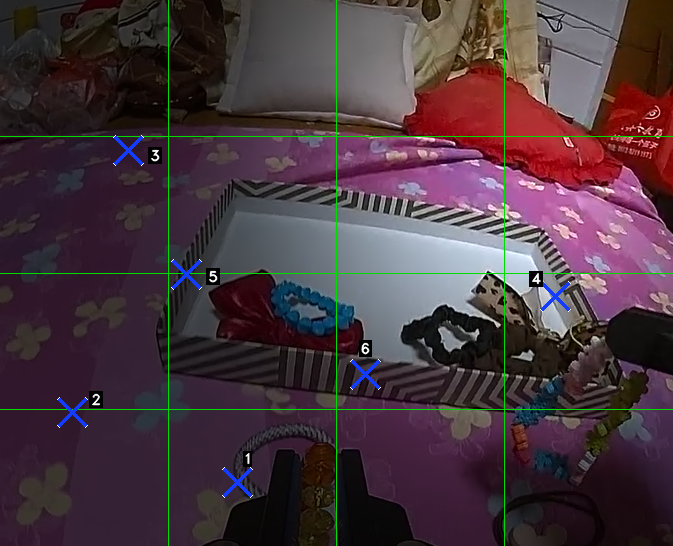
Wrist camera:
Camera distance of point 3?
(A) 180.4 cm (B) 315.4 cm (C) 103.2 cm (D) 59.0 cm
(D)
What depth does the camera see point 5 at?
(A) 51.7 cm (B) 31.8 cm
(B)
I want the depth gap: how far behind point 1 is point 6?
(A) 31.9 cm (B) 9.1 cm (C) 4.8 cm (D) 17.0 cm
(C)
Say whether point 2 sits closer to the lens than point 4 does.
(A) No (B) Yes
(B)
